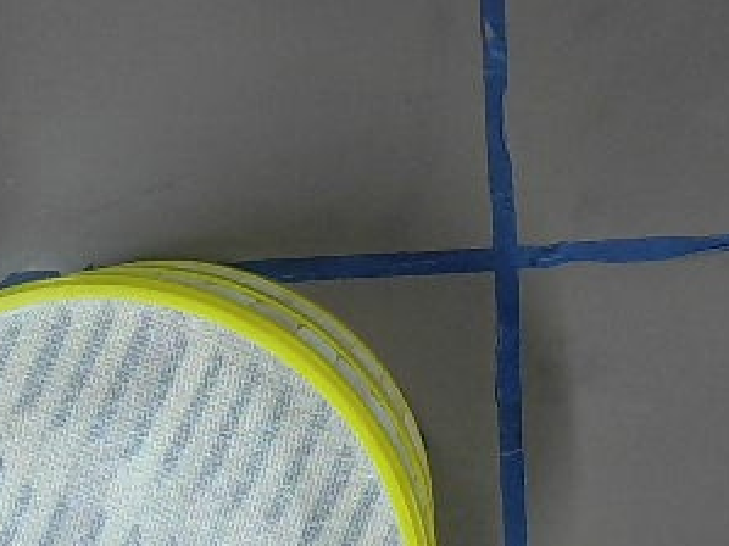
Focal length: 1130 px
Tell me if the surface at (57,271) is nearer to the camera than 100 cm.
Yes.
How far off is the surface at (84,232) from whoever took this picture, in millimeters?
About 483 mm from the camera.
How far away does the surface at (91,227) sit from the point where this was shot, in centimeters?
It's about 48.3 cm away.
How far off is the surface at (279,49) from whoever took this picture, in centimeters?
About 47.3 cm from the camera.
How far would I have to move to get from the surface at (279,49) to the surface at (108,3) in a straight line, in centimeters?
7.2 cm
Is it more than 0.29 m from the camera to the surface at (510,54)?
Yes.
